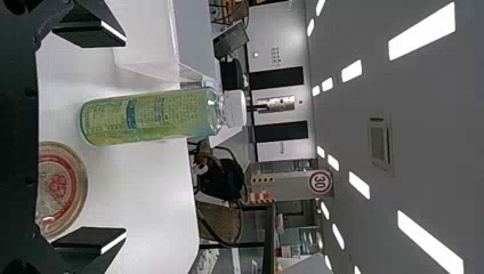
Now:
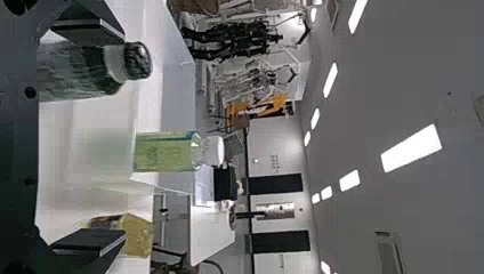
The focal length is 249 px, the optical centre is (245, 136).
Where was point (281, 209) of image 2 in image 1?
[281, 102]
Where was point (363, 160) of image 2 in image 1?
[368, 48]
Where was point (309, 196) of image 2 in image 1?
[310, 89]
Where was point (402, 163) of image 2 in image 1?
[409, 50]
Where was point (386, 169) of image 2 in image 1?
[391, 57]
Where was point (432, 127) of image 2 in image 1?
[450, 6]
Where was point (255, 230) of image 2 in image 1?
[257, 122]
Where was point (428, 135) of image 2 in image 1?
[445, 15]
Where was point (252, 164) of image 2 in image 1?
[252, 59]
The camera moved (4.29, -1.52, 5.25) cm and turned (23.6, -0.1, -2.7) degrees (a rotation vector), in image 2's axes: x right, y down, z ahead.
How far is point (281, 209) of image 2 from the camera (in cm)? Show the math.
In image 1: (281, 102)
Lens distortion: small
Without the rotation = (281, 102) rotated by (-23.6, 0.1, 2.7) degrees = (282, 208)
Shift in x = 282 - 281 = 1 px, too small to triangulate
Depth ~ 697.8 cm
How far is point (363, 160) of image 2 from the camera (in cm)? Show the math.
In image 1: (368, 48)
Lens distortion: small
Without the rotation = (368, 48) rotated by (-23.6, 0.1, 2.7) degrees = (364, 159)
Shift in x = 364 - 363 = 1 px, too small to triangulate
Depth ~ 402.9 cm
